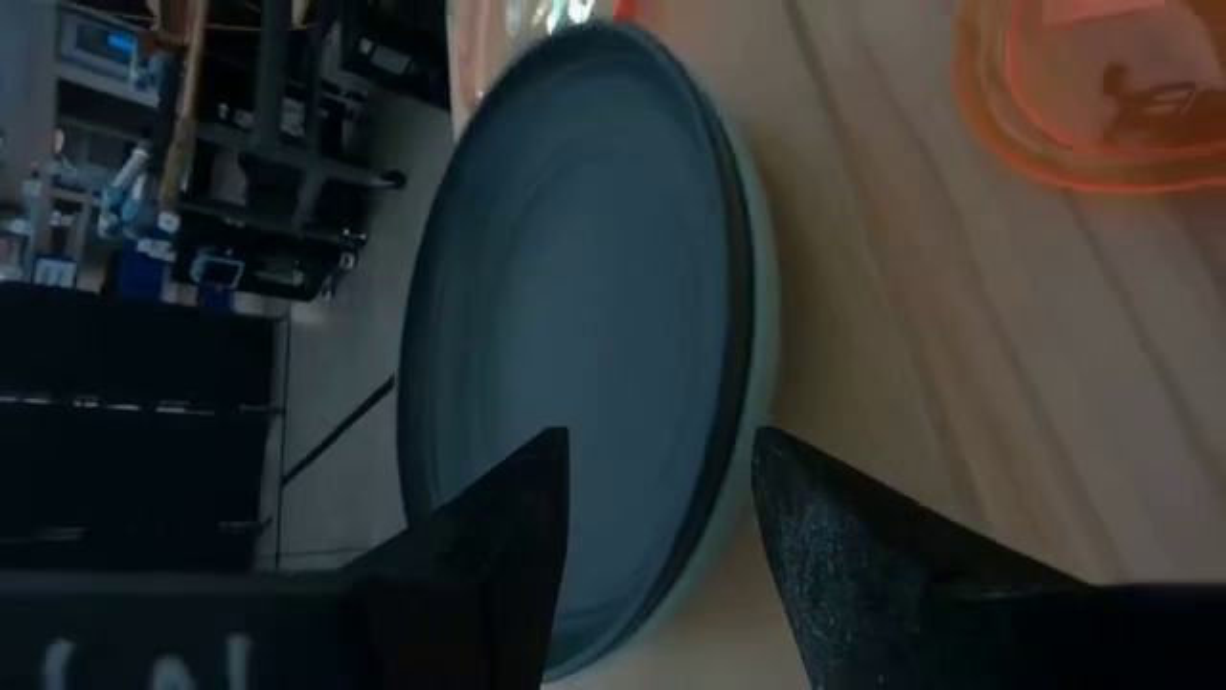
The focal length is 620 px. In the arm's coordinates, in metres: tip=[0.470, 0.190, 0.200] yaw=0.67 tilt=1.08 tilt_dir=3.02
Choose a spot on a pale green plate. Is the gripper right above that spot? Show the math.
Pale green plate: pixel (759, 367)
Spot straight below the gripper: (1083, 509)
Offset right in the image ~ 0.004 m
Offset up in the image ~ 0.020 m
Image right, in the arm's axes = (cos(yaw), sin(yaw)) = (cos(0.67), sin(0.67)) = (0.784, 0.621)
Image up, in the arm's axes = (-sin(yaw), cos(yaw)) = (-0.621, 0.784)
Move = offset right * image right + offset up * image up = 0.004 * (0.784, 0.621) + 0.020 * (-0.621, 0.784) = (-0.009, 0.018) m
Target = tip + move = (0.470, 0.190) + (-0.009, 0.018) = (0.461, 0.208) m
Distance to move = sqrt((-0.009)**2 + 0.018**2) = 0.02012 m
Lined up (within 0.02 m)? 0.02012 >= 0.02, so no
